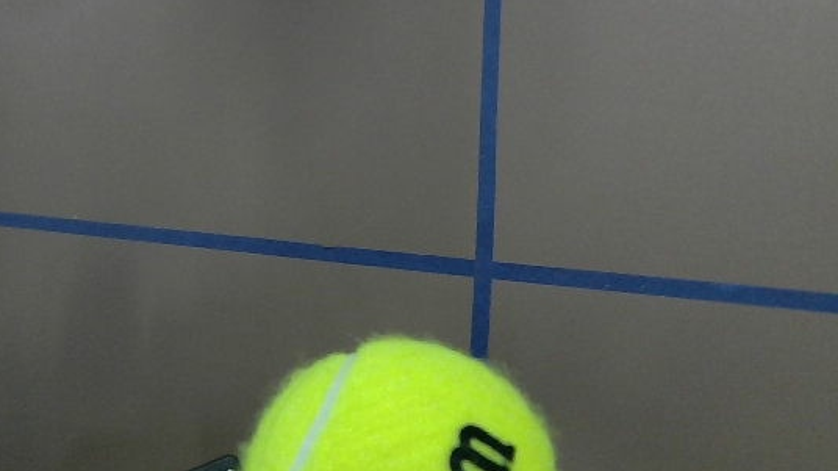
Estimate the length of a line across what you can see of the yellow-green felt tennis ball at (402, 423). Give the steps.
Real size ~ 6.1 cm
Edge pixels: (258, 423), (543, 423)
Size in the image = 543 - 258 = 285 px
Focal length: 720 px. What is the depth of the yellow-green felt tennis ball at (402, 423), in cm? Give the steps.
Depth = focal length * real size / size in the image = 720 * 6.1 / 285 = 15.4 cm
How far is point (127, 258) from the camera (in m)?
0.480
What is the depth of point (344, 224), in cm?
44.2
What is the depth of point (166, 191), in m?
0.479
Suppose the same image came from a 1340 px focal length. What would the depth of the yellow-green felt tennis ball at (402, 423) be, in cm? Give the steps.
Depth = focal length * real size / size in the image = 1340 * 6.1 / 285 = 28.7 cm
